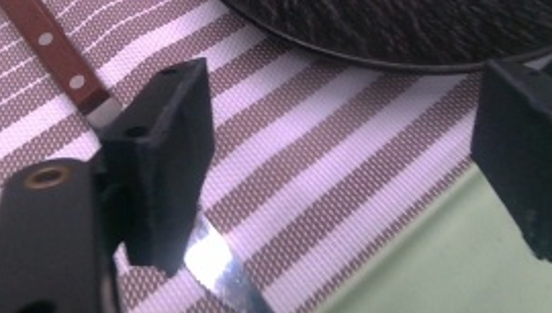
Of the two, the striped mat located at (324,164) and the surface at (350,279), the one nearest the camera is the surface at (350,279).
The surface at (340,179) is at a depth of 0.16 m.
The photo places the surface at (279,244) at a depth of 0.15 m.
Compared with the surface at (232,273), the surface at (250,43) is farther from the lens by 0.04 m.
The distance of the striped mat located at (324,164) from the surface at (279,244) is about 0.03 m.
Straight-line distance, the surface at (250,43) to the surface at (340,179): 0.07 m.
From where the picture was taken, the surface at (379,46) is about 0.15 m away.
